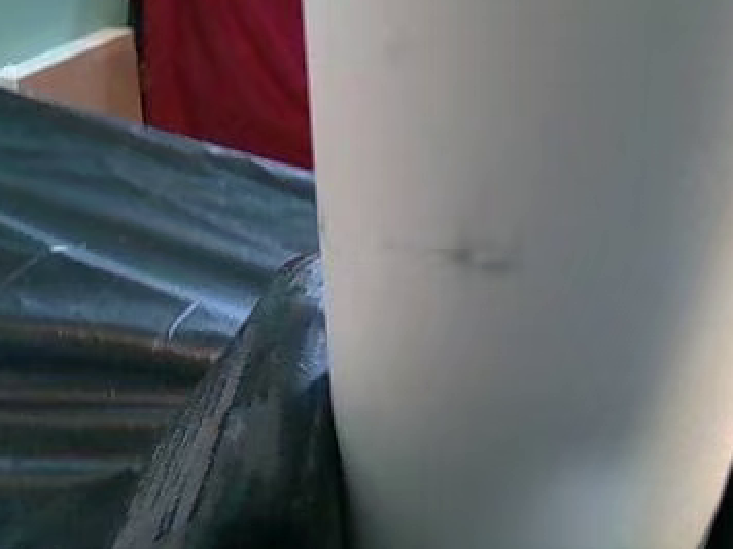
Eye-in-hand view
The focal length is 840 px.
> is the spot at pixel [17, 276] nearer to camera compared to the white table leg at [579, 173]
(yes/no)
no
